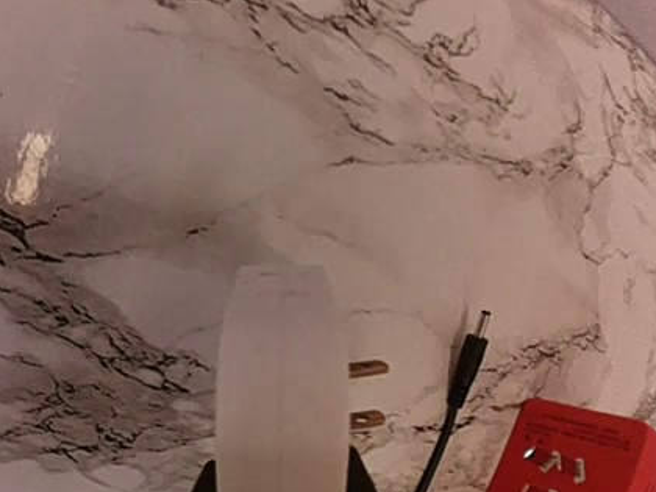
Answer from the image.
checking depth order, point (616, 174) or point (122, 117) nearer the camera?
point (122, 117)
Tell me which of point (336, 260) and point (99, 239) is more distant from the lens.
point (336, 260)
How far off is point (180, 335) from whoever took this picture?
approximately 13.5 cm
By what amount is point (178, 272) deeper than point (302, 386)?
approximately 7.1 cm
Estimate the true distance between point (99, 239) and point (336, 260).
approximately 6.9 cm
